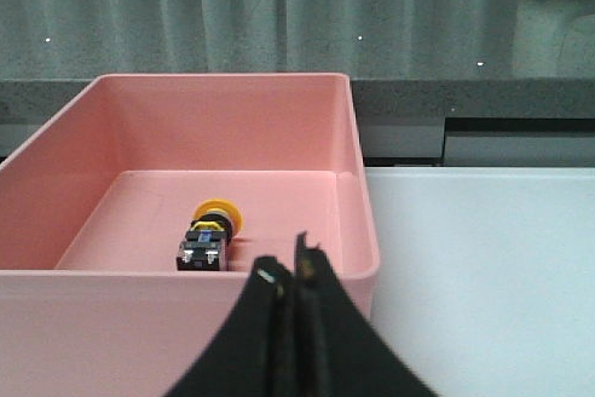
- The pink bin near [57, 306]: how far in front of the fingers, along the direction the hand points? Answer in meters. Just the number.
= 0.147
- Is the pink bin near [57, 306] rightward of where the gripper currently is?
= no
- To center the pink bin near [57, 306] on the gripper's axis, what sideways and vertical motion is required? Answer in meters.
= left by 0.114, down by 0.111
